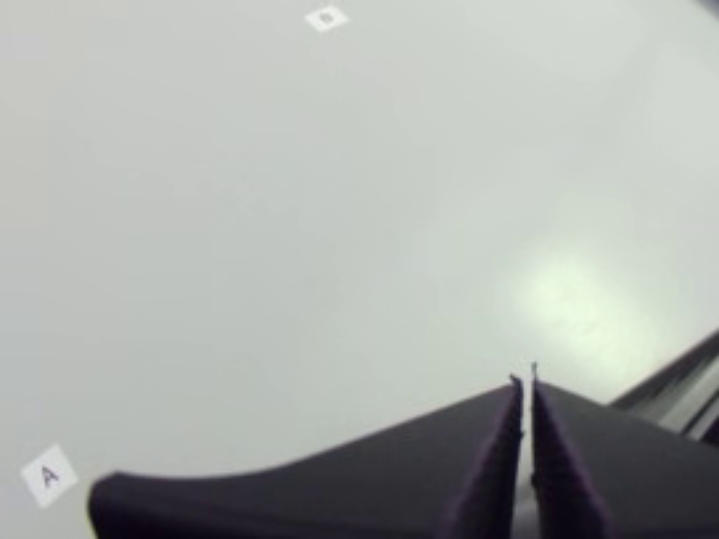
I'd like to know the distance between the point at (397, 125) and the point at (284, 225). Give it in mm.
69

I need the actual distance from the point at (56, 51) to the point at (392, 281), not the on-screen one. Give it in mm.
200

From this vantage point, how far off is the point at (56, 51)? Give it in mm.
254

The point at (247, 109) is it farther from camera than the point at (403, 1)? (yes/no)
no

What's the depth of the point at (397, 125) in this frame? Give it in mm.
252

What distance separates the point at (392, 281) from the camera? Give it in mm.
218

